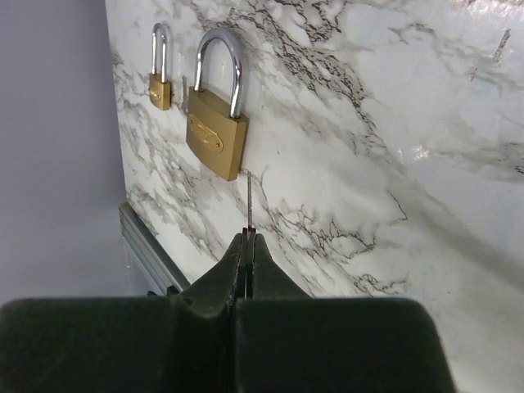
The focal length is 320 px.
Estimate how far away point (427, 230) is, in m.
0.15
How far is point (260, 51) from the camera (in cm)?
20.2
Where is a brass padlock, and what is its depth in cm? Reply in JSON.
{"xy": [217, 127], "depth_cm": 23.3}
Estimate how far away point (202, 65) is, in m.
0.25
